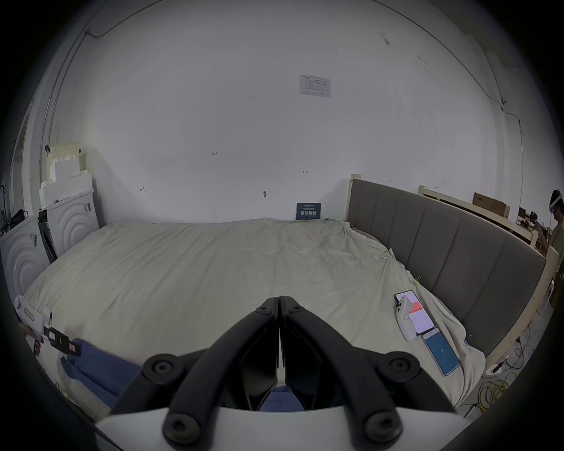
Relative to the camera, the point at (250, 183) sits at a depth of 1084 mm.
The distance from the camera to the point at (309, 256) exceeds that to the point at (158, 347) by 423 mm.
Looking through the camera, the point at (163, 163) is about 953 mm away.
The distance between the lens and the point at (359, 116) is 970 mm.
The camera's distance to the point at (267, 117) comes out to 941 mm.
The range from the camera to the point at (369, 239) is 746 mm.
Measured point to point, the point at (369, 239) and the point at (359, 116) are 912 mm apart.
